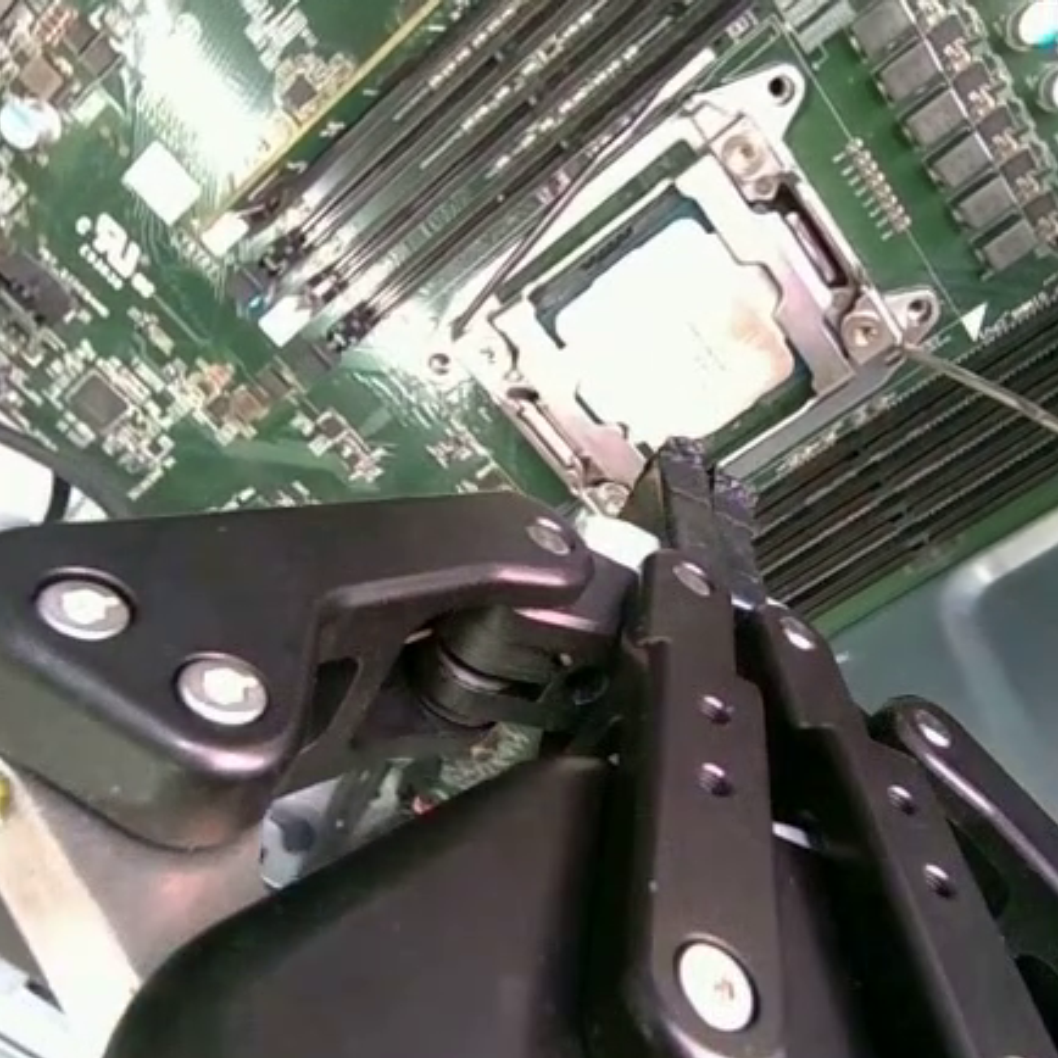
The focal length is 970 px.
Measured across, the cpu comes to 5 cm.
